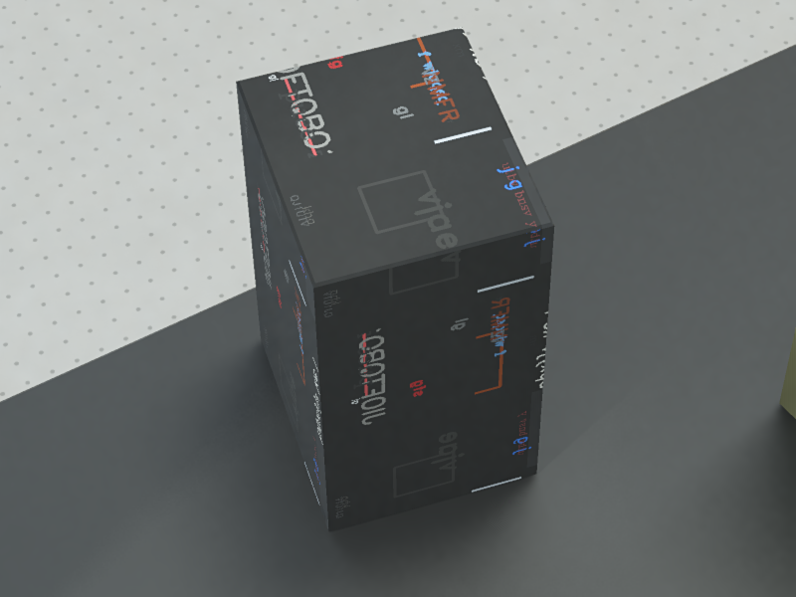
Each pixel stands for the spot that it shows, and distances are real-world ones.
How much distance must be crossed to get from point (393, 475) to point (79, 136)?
1367 mm

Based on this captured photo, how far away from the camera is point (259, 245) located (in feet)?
2.267

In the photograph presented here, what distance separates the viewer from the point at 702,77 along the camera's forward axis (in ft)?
6.723

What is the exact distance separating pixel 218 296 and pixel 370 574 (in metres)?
1.224

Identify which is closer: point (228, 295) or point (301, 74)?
point (301, 74)

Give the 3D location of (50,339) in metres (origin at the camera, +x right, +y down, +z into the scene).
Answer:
(-0.283, 0.034, 1.883)

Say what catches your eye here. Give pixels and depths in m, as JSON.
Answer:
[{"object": "box", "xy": [397, 274], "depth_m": 0.612}]

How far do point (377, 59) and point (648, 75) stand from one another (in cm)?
142.3

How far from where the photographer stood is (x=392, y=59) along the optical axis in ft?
2.142

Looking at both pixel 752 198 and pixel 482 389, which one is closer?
pixel 482 389

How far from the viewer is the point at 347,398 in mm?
650

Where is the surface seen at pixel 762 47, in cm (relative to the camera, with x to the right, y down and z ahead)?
(32.6, -22.5, 207.0)

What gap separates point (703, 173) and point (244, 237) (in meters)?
1.180

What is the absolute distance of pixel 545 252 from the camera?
62.5cm

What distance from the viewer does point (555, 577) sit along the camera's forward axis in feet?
2.276

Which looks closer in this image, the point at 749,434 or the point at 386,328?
the point at 386,328

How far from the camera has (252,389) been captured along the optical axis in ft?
2.415

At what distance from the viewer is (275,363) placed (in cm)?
72.7
